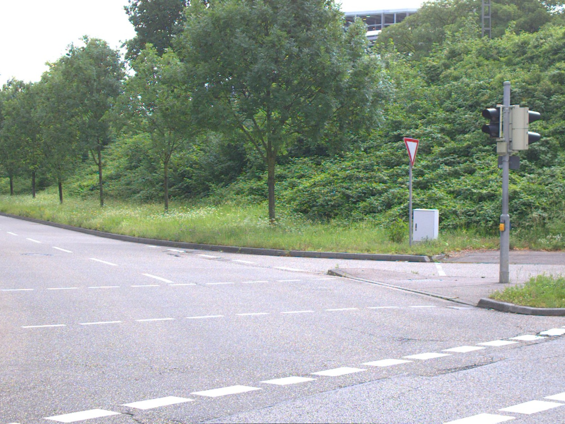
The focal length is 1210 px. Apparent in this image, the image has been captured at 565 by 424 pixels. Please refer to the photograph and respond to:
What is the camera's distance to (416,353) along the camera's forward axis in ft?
38.4

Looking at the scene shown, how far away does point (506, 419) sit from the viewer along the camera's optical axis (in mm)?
8344

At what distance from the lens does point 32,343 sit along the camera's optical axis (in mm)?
12175

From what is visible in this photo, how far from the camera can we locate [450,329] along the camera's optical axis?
13982 mm

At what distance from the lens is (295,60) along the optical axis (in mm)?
40310

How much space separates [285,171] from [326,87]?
491 inches

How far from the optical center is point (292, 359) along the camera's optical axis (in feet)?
37.1

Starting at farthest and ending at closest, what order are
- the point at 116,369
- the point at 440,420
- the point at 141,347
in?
the point at 141,347
the point at 116,369
the point at 440,420

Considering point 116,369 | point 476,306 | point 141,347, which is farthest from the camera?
point 476,306

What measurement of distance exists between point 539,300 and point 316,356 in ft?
20.7

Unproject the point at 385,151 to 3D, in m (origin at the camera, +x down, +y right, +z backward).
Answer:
(-2.12, 3.64, -42.70)

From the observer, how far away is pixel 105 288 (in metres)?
18.8

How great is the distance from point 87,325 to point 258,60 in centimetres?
2734

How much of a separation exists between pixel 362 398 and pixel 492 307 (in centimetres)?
787

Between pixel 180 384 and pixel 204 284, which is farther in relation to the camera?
pixel 204 284

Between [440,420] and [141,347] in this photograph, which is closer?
[440,420]

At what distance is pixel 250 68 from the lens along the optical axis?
37.7m

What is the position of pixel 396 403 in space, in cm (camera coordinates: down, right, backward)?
(140, 84, -892)

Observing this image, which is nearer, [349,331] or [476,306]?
[349,331]

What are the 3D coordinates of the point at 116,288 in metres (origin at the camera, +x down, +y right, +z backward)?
(1.20, -2.61, -18.98)

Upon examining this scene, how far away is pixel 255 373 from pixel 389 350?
2080 mm

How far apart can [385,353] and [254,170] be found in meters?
42.9

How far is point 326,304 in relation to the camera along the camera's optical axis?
16724 mm
